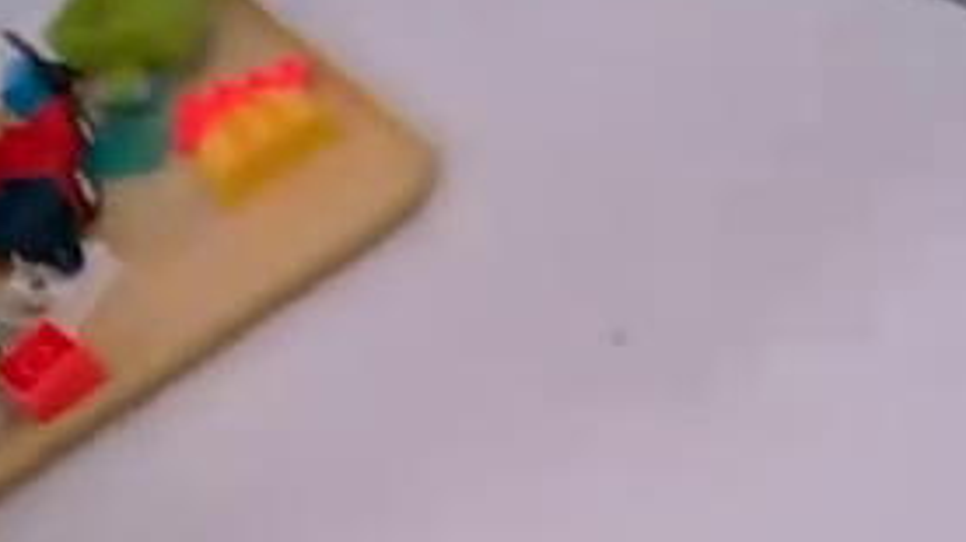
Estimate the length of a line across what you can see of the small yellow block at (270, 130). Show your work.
Real size ≈ 5.6 cm
Edge pixels: (208, 176), (316, 98)
Size in the image = √((316 − 208)² + (176 − 98)²) = 133 px
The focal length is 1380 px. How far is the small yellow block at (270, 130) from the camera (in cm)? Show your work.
Distance = focal length × real size / size in the image = 1380 × 5.6 / 133 = 58.1 cm
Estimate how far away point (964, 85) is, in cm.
46.5
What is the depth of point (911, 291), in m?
0.42
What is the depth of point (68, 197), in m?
0.56
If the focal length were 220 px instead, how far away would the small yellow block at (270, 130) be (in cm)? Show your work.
Distance = focal length × real size / size in the image = 220 × 5.6 / 133 = 9.3 cm
